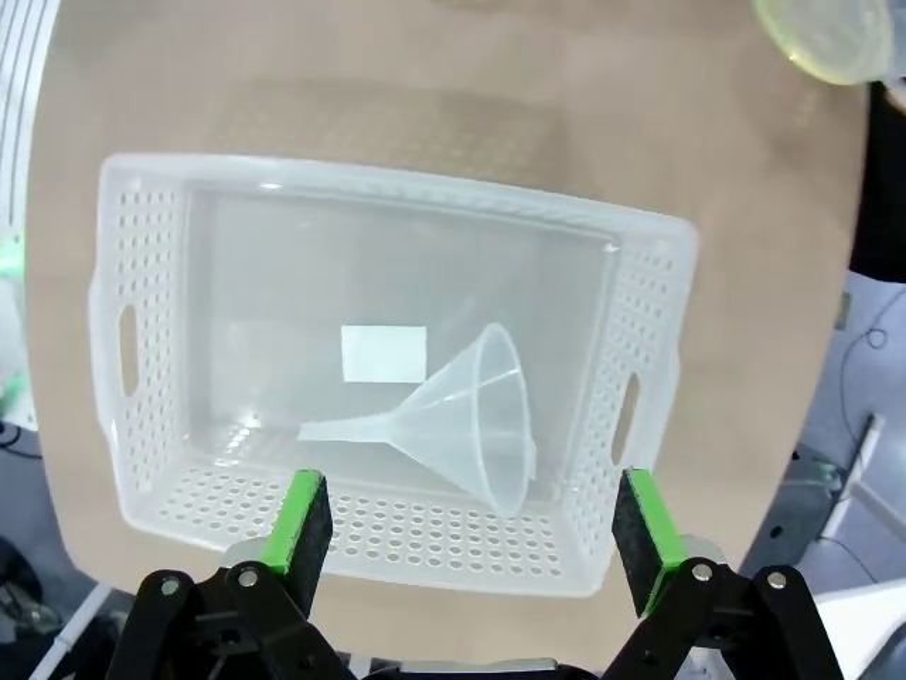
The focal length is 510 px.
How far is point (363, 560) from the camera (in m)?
0.271
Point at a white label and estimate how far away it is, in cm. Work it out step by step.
Position in the image: (378, 353)
Endpoints: (343, 354), (425, 354)
Apparent size = 425 - 343 = 82 px
Physical size ~ 5.0 cm
Distance from the camera = focal length * physical size / apparent size = 510 * 5.0 / 82 = 31.1 cm
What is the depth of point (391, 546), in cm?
28.8
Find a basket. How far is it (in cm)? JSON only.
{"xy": [241, 262], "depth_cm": 28.9}
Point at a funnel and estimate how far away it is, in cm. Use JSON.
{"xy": [463, 425], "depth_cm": 30.9}
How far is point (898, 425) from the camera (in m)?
1.388
